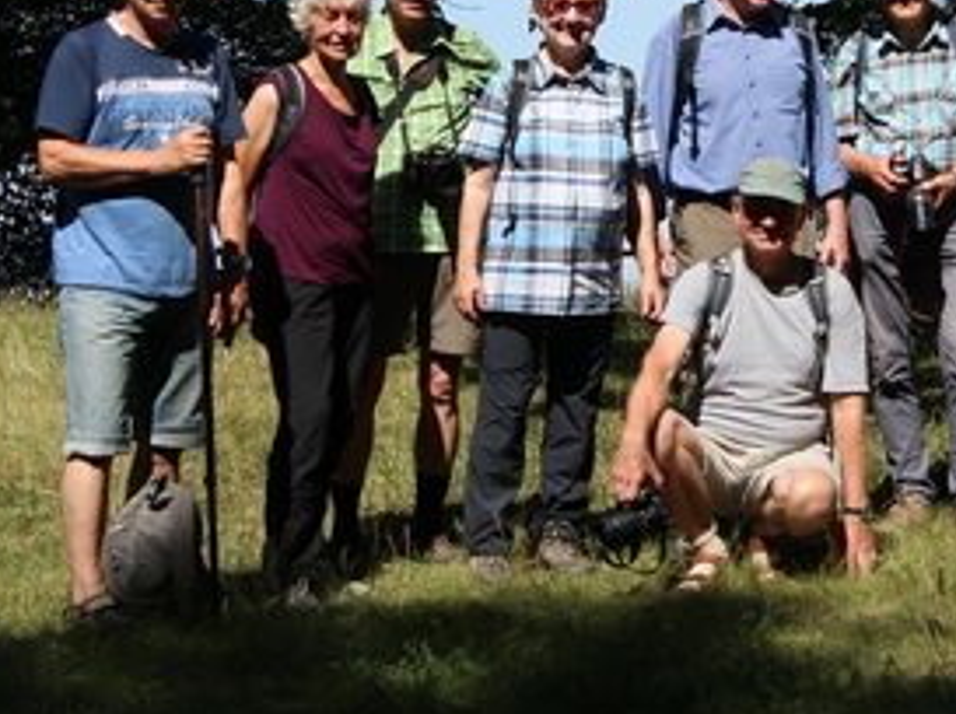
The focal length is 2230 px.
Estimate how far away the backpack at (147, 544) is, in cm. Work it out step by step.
Opposite edges: (156, 476), (155, 611)
Actual size ≈ 36.4 cm
Size in the image = sqrt((156 - 155)^2 + (611 - 476)^2) = 135 px
Depth = focal length * actual size / size in the image = 2230 * 36.4 / 135 = 601.3 cm
